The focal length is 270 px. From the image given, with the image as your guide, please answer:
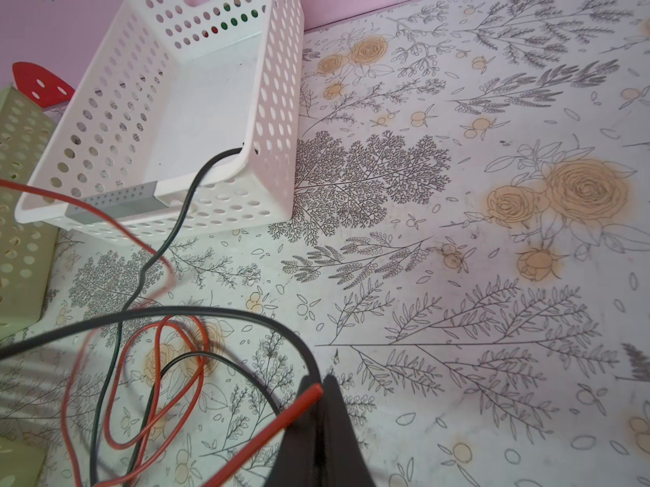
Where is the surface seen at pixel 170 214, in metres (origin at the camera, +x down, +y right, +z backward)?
(-0.019, -0.110, -0.191)

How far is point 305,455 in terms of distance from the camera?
6.3 cm

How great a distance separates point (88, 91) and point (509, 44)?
0.390m

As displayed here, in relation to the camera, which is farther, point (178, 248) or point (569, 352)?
point (178, 248)

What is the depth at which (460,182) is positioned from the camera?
0.197 meters

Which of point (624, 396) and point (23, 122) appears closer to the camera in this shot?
point (624, 396)

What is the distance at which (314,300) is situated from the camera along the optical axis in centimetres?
19.7

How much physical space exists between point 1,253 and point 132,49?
0.800 feet

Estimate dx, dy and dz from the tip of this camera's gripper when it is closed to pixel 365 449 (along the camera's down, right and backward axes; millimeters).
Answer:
(60, 25, -61)

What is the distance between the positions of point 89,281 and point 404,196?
1.038ft

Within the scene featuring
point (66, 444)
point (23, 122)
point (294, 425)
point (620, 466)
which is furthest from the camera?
point (23, 122)

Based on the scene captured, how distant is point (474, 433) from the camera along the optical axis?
0.145m

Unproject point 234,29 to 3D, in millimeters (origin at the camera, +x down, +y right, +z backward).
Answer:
(-254, -115, -338)

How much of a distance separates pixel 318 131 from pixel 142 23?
0.275 meters

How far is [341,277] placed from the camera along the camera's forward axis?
197mm

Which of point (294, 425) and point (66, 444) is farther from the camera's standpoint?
point (66, 444)

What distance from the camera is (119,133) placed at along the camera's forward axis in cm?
28.6

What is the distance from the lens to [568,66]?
0.672ft

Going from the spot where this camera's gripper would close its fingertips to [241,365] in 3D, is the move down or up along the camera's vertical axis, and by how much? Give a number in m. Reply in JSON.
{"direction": "down", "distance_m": 0.033}

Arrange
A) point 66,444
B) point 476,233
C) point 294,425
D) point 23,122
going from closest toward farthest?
point 294,425
point 476,233
point 66,444
point 23,122

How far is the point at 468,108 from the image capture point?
0.217 metres

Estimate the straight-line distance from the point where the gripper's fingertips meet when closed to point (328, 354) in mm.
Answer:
87

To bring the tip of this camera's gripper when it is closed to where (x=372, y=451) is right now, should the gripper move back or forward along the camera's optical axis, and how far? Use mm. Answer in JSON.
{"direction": "forward", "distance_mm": 59}

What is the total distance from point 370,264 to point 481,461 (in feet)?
0.371

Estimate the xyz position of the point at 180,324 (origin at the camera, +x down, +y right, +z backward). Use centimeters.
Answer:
(6.2, -11.9, -22.3)

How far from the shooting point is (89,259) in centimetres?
28.7

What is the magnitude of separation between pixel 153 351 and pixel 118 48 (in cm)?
30.8
